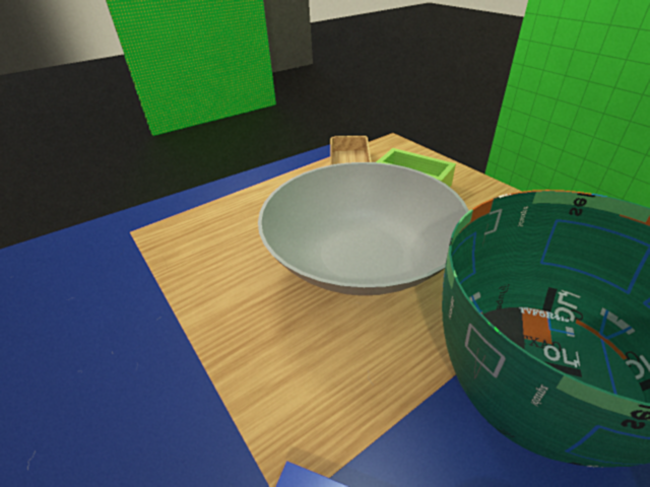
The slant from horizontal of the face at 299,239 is 38 deg.
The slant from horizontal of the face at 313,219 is 39 deg.
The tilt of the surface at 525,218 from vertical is 2 deg.
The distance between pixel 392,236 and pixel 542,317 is 5.8 inches.
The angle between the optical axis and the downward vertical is 50 deg.
